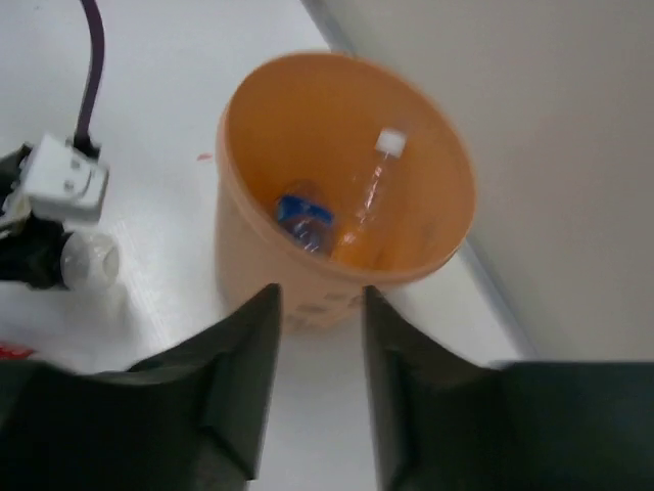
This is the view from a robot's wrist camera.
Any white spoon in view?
no

